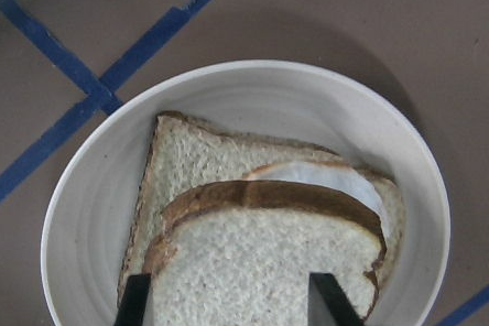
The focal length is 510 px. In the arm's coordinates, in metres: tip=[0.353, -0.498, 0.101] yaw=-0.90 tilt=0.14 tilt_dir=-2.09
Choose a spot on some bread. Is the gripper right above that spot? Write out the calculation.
Bread: at (237, 249)
Going straight down, the gripper lands at: (208, 203)
Error right in the picture ≈ 0.014 m
Error up in the picture ≈ -0.025 m
Picture right, in the arm's axes = (cos(yaw), sin(yaw)) = (cos(-0.90), sin(-0.90)) = (0.622, -0.783)
Picture up, in the arm's axes = (-sin(yaw), cos(yaw)) = (0.783, 0.622)
Move = error right × picture right + error up × picture up = 0.014 × (0.622, -0.783) + (-0.025) × (0.783, 0.622) = (-0.011, -0.027) m
Goal = tip + move = (0.353, -0.498) + (-0.011, -0.027) = (0.342, -0.525) m
Distance to move = √((-0.011)² + (-0.027)²) = 0.029 m
Lined up (within 0.02 m)? 0.029 ≥ 0.02, so no
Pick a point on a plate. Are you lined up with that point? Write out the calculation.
Plate: at (279, 98)
Going straight down, the gripper lands at: (208, 203)
Error right in the picture ≈ 0.036 m
Error up in the picture ≈ 0.044 m
Picture right, in the arm's axes = (cos(yaw), sin(yaw)) = (cos(-0.90), sin(-0.90)) = (0.622, -0.783)
Picture up, in the arm's axes = (-sin(yaw), cos(yaw)) = (0.783, 0.622)
Move = error right × picture right + error up × picture up = 0.036 × (0.622, -0.783) + 0.044 × (0.783, 0.622) = (0.057, -0.001) m
Goal = tip + move = (0.353, -0.498) + (0.057, -0.001) = (0.410, -0.499) m
Distance to move = √(0.057² + (-0.001)²) = 0.057 m
Lined up (within 0.02 m)? 0.057 ≥ 0.02, so no
